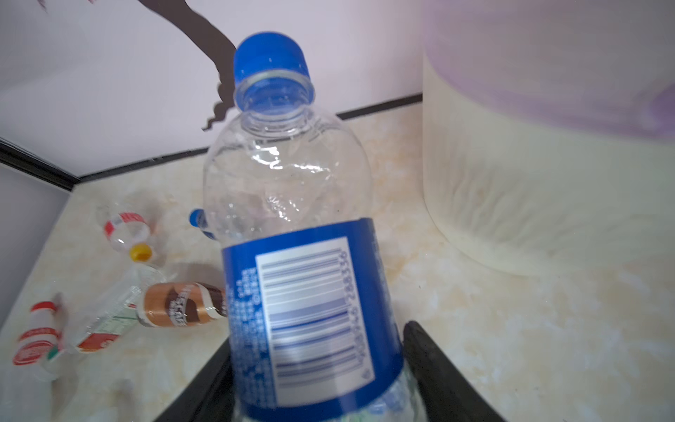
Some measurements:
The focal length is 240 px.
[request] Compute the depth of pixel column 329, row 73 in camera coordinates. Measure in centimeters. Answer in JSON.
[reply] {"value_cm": 43.5}
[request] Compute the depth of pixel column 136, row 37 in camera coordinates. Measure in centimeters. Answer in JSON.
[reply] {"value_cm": 37.7}
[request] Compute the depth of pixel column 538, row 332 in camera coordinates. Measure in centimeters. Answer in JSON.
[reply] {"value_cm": 25.5}
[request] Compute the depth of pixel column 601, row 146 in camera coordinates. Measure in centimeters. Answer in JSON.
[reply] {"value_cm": 9.9}
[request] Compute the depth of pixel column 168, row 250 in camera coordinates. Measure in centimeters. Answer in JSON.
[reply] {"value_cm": 44.2}
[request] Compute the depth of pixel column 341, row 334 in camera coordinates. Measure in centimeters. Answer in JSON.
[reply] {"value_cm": 6.2}
